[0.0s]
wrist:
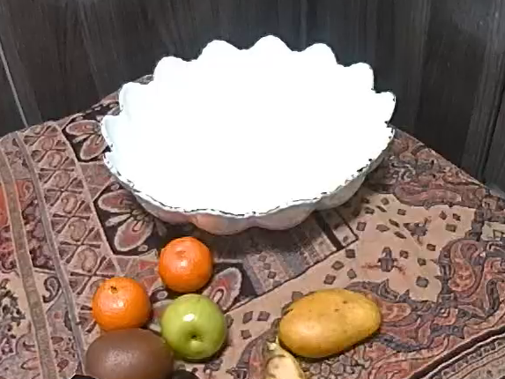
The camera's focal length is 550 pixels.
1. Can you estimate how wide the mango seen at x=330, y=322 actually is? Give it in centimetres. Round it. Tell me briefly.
From the image, the width of the mango seen at x=330, y=322 is estimated at 5 cm.
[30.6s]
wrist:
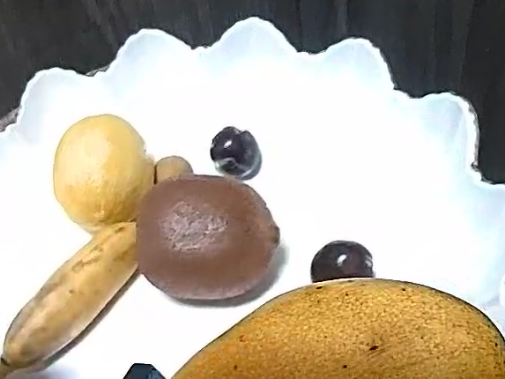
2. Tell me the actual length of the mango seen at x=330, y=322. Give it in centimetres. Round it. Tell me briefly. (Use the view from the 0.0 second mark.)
The longest measurement of the mango seen at x=330, y=322 is around 8 cm.
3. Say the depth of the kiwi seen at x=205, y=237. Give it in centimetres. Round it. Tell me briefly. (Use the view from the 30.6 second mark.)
Looking through the camera, the kiwi seen at x=205, y=237 is about 22 cm away.
